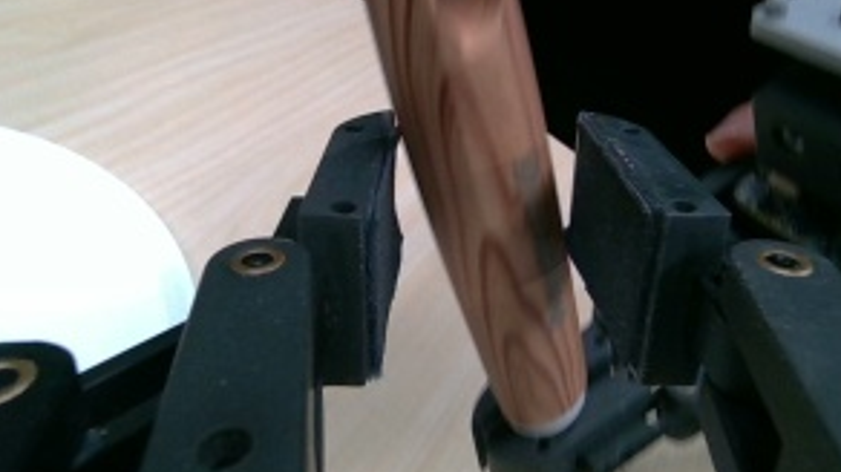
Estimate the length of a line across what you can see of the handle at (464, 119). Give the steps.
True size: about 2.1 cm
Edges: (404, 135), (538, 101)
Apparent size = sqrt((538 - 404)^2 + (135 - 101)^2) = 138 px
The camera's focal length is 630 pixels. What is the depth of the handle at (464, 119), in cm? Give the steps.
Depth = focal length * true size / apparent size = 630 * 2.1 / 138 = 9.6 cm
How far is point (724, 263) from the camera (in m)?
0.076
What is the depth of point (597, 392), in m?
0.164
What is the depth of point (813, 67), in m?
0.151
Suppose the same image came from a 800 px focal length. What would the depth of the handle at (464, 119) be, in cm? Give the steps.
Depth = focal length * true size / apparent size = 800 * 2.1 / 138 = 12.2 cm
